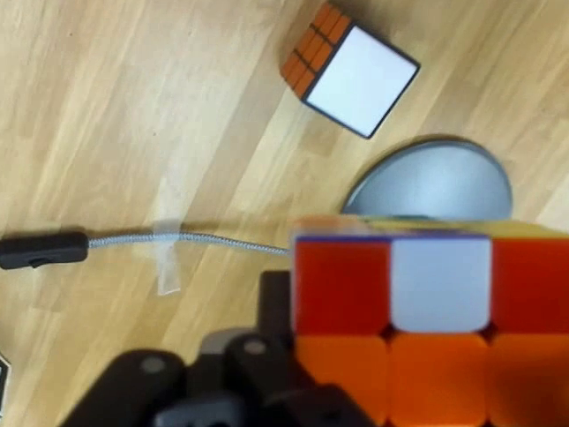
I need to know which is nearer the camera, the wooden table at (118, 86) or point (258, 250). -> the wooden table at (118, 86)
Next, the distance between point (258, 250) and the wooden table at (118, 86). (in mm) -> 159 millimetres
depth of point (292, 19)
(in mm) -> 419 millimetres
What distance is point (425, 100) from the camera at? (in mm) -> 467 millimetres
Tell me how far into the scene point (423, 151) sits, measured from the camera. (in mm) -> 478 millimetres
